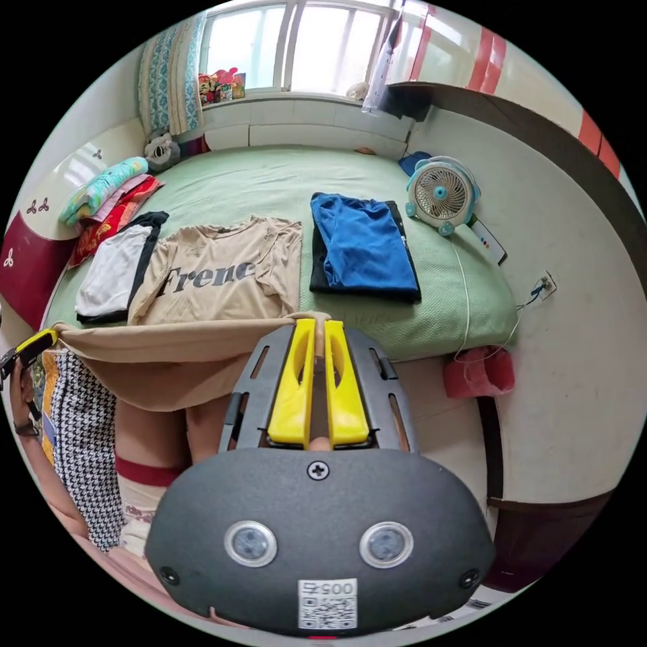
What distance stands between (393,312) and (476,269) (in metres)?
0.529

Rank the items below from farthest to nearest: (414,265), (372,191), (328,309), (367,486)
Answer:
(372,191)
(414,265)
(328,309)
(367,486)

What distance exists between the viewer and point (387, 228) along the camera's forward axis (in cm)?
52.5

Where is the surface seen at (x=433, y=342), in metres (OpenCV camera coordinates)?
(0.331, 0.044, 0.528)

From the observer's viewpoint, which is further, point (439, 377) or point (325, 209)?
point (439, 377)

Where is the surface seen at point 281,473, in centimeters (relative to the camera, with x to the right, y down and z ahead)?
(-1.3, 4.3, 4.5)

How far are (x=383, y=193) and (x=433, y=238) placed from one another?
401 millimetres

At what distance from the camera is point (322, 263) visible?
482 mm

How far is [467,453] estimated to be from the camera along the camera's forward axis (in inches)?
32.58

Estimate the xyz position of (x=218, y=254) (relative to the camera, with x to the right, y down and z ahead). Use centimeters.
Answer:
(-34.4, -23.3, 51.9)

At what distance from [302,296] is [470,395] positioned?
987 millimetres

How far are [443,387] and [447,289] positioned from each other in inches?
28.73

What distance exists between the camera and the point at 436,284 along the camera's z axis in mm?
573

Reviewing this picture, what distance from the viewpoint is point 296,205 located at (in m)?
0.675

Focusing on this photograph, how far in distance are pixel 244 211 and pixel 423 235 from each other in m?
0.745

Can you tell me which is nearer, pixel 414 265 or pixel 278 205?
pixel 414 265

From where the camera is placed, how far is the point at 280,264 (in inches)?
19.84

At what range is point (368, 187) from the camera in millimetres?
854

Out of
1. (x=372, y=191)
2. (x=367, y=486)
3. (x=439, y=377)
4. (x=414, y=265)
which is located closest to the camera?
(x=367, y=486)

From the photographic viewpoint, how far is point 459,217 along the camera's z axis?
0.619 metres

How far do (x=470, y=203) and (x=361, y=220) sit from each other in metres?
0.548

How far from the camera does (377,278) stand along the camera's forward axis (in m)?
0.461
